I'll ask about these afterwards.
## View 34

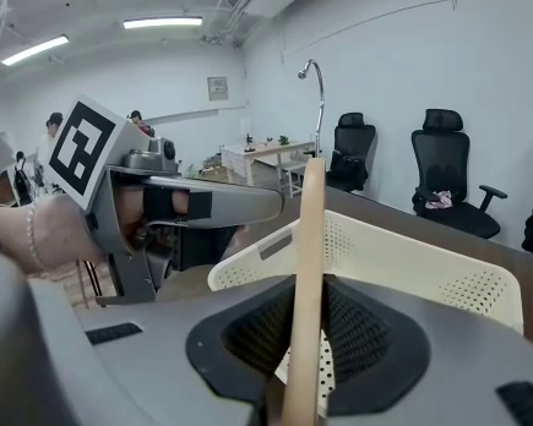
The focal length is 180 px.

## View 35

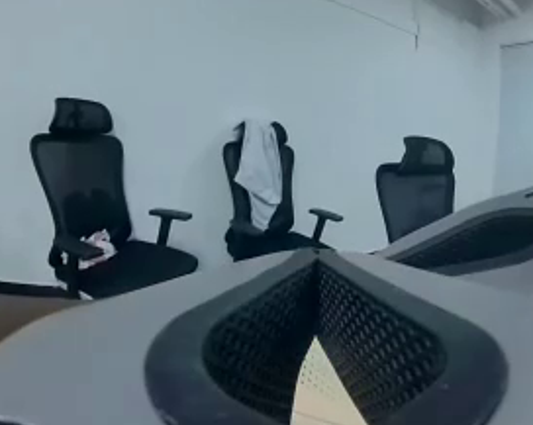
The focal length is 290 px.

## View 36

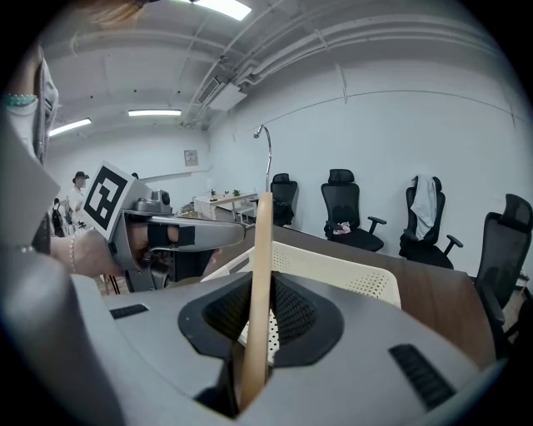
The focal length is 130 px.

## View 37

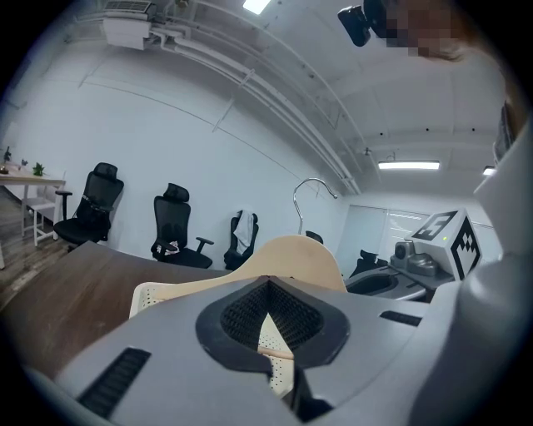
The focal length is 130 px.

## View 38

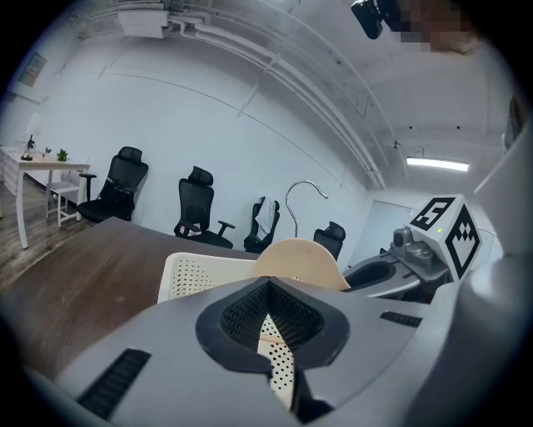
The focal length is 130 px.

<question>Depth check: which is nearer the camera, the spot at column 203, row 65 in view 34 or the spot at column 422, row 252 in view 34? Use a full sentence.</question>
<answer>Depth-wise, of the spot at column 203, row 65 in view 34 and the spot at column 422, row 252 in view 34, the nearer is the spot at column 422, row 252 in view 34.</answer>
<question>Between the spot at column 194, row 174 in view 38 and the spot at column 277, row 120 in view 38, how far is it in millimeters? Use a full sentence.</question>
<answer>Measured in 3D, the distance from the spot at column 277, row 120 in view 38 to the spot at column 194, row 174 in view 38 is 1509 millimetres.</answer>
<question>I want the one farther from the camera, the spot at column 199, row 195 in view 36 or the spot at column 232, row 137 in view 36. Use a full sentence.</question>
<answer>Given the spot at column 199, row 195 in view 36 and the spot at column 232, row 137 in view 36, the farther one from the lens is the spot at column 199, row 195 in view 36.</answer>
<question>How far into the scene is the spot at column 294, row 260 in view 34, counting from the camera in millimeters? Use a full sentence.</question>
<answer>The z-distance from the camera to the spot at column 294, row 260 in view 34 is 363 millimetres.</answer>
